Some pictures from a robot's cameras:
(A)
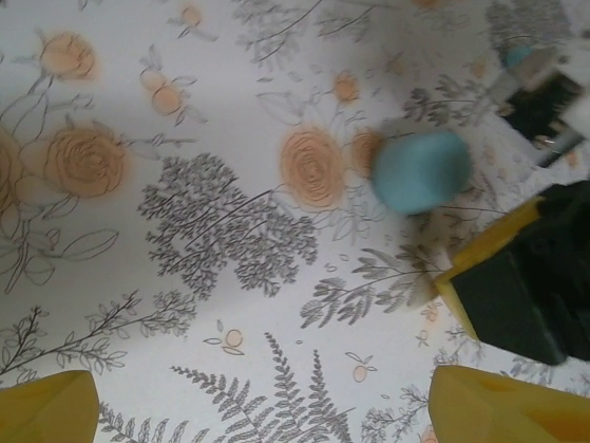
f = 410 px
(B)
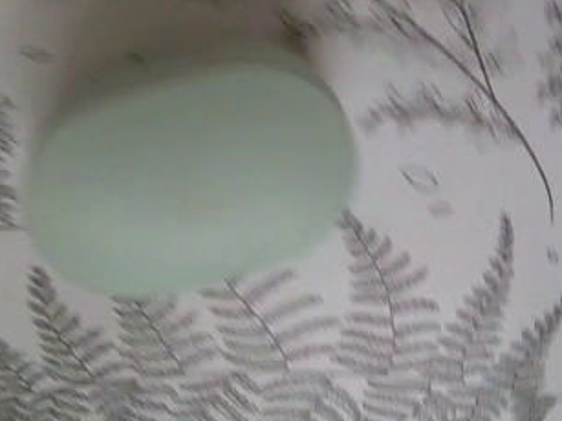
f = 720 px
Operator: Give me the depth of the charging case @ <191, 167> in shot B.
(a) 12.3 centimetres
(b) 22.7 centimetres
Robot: (a)
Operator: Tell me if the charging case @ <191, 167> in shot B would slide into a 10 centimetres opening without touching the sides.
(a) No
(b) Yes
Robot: (b)
